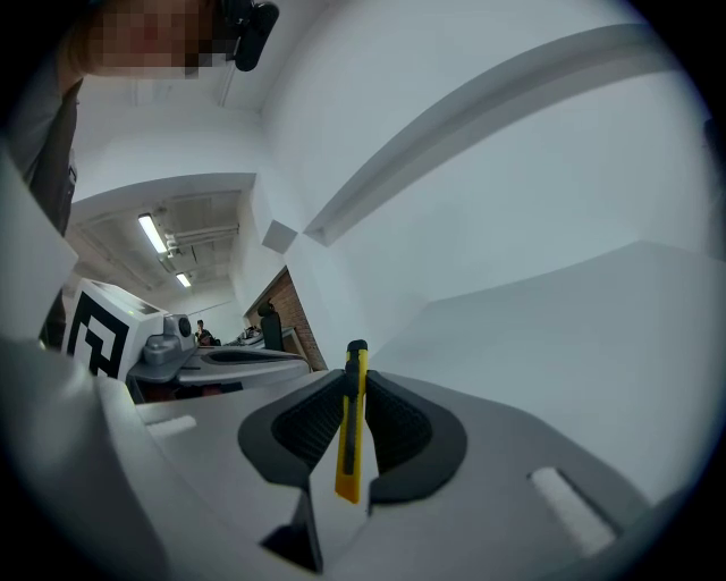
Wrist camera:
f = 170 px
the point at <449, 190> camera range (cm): 61.2
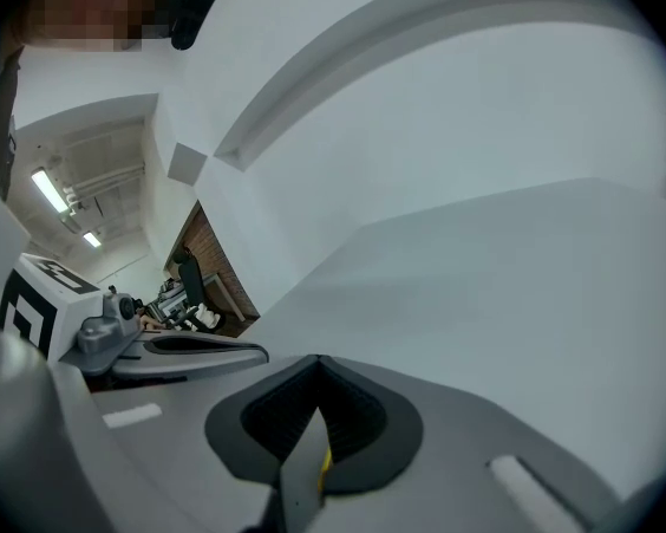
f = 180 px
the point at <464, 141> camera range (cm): 45.1
